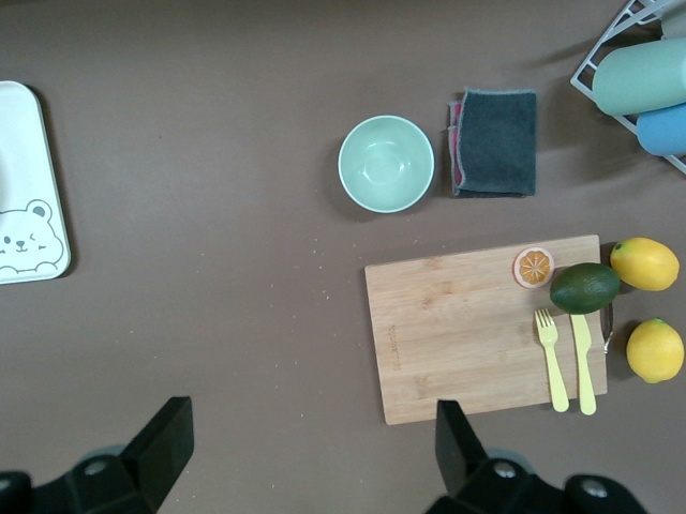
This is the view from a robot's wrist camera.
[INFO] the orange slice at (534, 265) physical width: 2.2 in.
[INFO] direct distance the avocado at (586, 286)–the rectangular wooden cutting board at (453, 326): 7.0 in.
